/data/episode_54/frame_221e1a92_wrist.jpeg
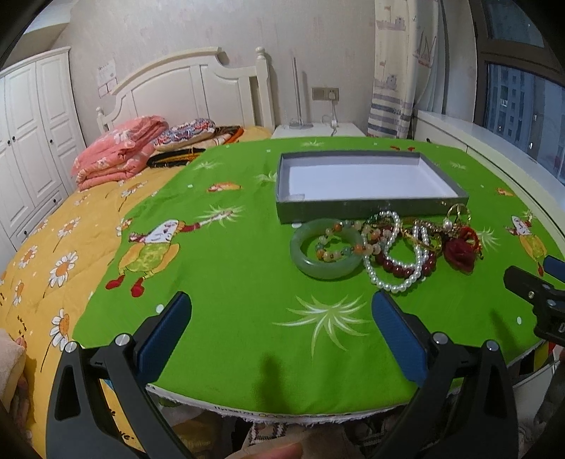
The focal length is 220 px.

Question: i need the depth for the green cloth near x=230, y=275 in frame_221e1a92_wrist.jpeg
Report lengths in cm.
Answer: 22.4 centimetres

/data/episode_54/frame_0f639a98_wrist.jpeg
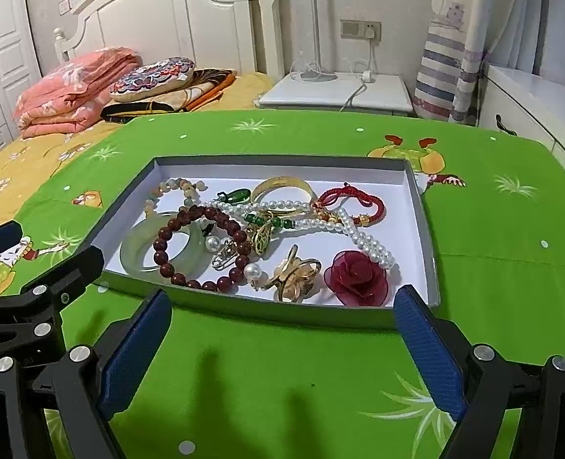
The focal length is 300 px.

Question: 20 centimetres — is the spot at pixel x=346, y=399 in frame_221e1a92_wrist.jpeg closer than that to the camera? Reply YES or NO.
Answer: YES

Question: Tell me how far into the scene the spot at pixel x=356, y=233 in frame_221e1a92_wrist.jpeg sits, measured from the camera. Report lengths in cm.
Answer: 22.7 centimetres

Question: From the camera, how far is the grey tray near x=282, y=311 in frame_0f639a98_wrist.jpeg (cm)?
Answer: 18.9 centimetres

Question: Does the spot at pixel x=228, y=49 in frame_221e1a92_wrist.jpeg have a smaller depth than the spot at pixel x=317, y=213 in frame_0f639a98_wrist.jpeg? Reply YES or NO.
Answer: NO

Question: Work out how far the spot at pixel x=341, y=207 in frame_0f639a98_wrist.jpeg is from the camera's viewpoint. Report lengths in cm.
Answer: 28.3 centimetres

